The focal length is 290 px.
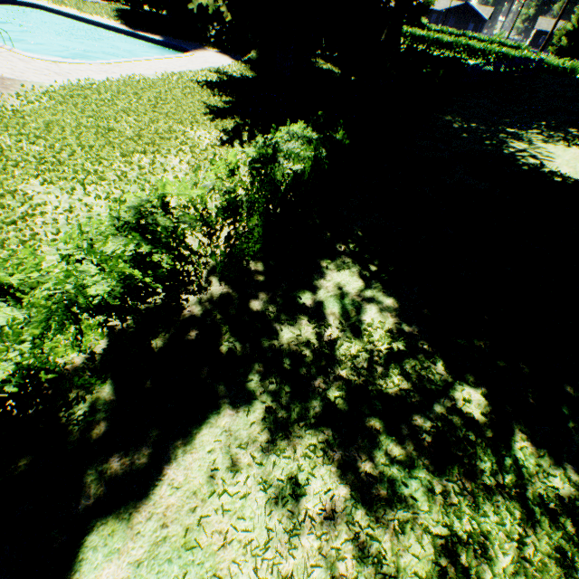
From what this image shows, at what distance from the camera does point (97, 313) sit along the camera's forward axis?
9.47ft

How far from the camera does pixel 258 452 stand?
3.42m

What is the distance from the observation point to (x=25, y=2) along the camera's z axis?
78.8 ft

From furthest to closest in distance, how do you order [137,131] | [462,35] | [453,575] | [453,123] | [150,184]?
[462,35] → [453,123] → [137,131] → [150,184] → [453,575]

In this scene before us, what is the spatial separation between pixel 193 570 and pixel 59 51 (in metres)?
38.2

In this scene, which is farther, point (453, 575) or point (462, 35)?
point (462, 35)

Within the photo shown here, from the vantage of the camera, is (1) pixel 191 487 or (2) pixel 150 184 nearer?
(1) pixel 191 487

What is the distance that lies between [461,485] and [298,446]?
71.8 inches

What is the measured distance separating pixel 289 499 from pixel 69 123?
38.3ft

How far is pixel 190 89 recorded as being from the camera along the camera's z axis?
13.4 meters

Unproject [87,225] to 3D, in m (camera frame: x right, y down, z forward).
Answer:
(-2.29, -0.72, 3.29)

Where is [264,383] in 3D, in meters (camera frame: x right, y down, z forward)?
(-0.35, 1.31, 4.06)

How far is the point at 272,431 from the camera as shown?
3584 millimetres

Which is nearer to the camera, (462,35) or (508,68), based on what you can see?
(508,68)

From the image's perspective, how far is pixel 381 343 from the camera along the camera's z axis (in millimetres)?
4715

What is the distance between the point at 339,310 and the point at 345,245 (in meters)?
2.05

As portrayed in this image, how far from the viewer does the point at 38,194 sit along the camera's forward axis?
647 cm

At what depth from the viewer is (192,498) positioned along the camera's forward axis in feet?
10.0

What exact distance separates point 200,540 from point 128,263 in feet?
9.55

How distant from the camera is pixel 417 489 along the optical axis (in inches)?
121

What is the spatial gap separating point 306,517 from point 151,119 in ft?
40.1

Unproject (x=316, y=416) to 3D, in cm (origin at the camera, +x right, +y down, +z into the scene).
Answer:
(34, 164, 373)

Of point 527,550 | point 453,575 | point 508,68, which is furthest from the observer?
point 508,68
